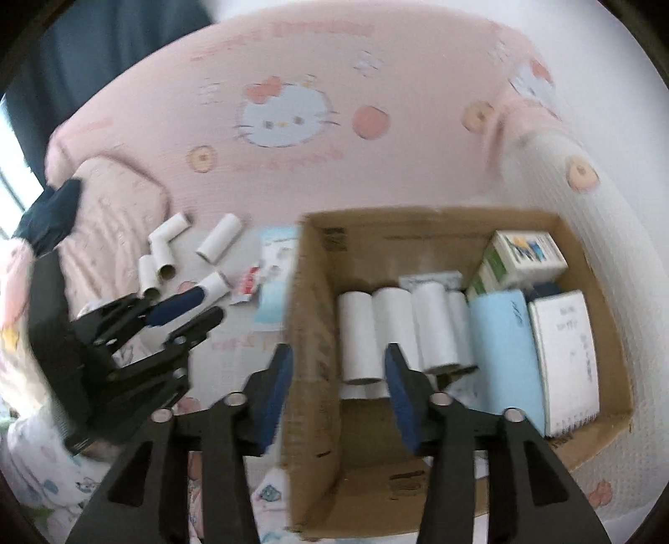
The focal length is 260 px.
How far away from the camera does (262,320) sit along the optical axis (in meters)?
0.380

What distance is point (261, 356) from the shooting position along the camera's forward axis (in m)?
0.353

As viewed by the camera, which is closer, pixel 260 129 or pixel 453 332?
pixel 453 332

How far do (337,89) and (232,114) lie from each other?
0.203 meters

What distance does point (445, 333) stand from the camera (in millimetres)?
235

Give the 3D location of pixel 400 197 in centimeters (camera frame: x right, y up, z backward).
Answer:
(13.0, 16.7, -47.9)

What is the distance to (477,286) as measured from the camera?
10.32 inches

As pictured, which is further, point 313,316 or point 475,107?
point 475,107

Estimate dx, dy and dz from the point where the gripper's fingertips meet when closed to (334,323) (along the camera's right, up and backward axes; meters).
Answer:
(-0.001, -0.005, -0.132)

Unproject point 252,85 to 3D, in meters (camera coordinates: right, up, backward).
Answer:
(-0.149, 0.361, -0.353)

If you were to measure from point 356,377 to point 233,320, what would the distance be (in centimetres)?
23.9

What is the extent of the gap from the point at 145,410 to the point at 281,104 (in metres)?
0.491

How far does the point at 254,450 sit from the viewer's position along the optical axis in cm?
6.2

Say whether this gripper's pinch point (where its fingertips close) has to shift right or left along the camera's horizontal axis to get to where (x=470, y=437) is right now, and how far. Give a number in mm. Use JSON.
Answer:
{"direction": "right", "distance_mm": 36}

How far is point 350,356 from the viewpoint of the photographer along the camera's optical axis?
0.798 feet

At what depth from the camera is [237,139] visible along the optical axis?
0.426 m

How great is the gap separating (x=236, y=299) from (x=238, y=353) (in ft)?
0.297

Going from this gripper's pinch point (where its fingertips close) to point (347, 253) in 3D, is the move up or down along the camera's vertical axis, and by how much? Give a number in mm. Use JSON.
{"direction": "up", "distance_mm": 64}

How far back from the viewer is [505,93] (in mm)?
305

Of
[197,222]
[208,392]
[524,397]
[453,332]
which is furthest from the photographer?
[197,222]

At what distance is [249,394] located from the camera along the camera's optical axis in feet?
0.264

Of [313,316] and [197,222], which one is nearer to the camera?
[313,316]

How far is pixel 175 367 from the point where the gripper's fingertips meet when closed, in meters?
0.109

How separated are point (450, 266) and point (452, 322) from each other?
5.9 cm

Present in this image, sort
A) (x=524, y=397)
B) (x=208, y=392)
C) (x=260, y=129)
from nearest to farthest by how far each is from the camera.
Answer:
(x=524, y=397) → (x=208, y=392) → (x=260, y=129)

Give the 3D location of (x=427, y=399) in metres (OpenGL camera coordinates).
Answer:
(0.031, -0.038, -0.075)

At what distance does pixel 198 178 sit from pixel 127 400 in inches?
19.63
